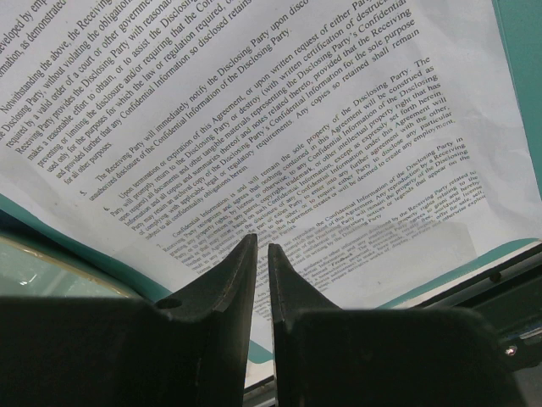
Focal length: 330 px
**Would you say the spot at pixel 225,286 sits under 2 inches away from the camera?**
No

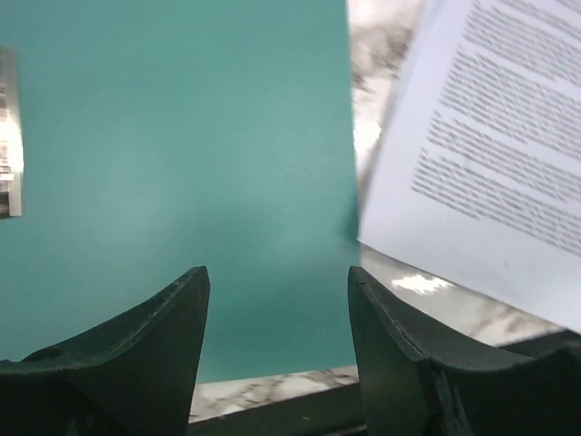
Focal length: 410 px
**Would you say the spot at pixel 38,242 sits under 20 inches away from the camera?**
Yes

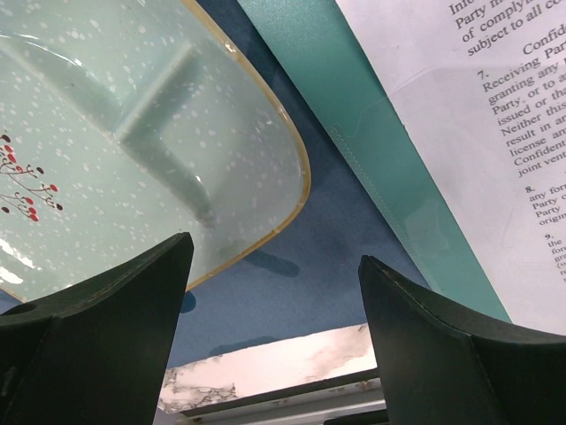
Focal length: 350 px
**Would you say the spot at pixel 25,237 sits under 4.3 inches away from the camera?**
No

